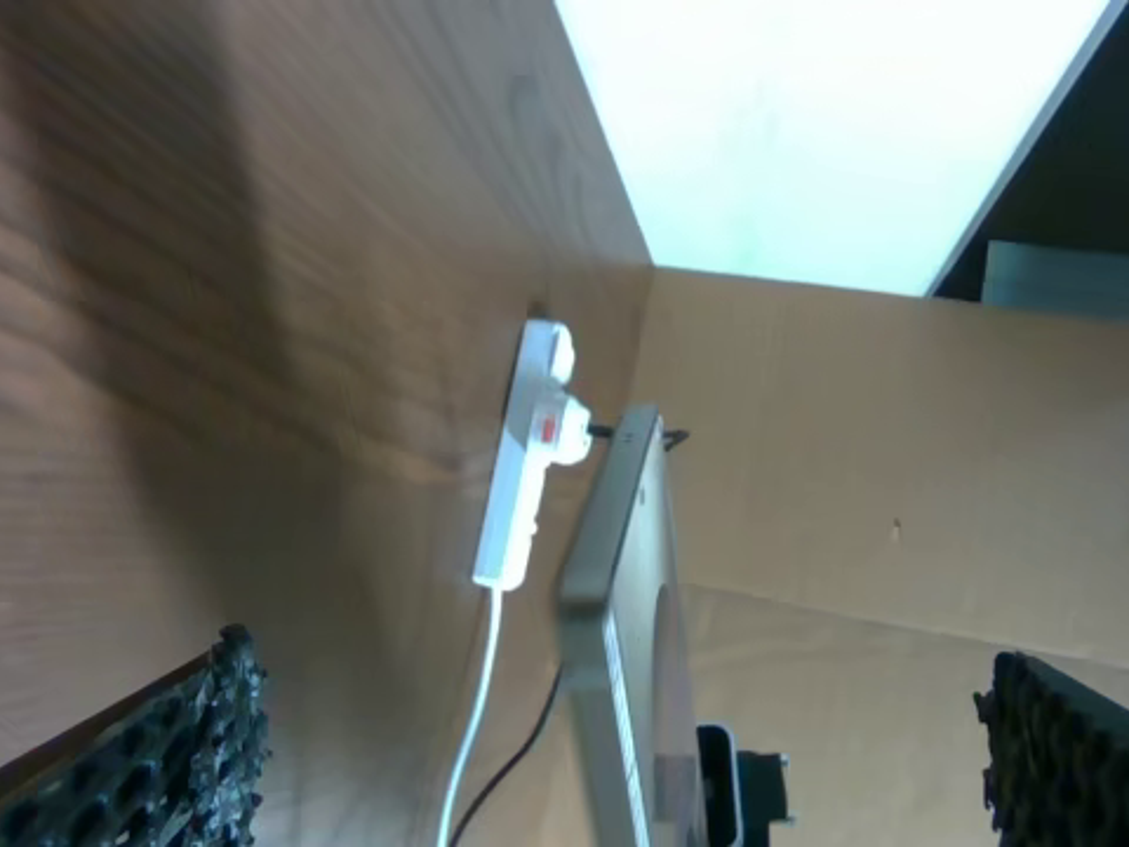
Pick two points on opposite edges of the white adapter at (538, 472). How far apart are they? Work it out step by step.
Real size ≈ 20.9 cm
Edge pixels: (516, 586), (567, 330)
Size in the image = √((567 - 516)² + (586 - 330)²) = 261 px
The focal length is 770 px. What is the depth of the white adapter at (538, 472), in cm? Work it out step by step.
Distance = focal length × real size / size in the image = 770 × 20.9 / 261 = 61.7 cm
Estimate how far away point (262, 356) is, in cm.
30.8
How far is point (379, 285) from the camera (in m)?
0.389
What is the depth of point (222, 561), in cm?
30.5
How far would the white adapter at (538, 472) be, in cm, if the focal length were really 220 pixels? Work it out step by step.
Distance = focal length × real size / size in the image = 220 × 20.9 / 261 = 17.6 cm
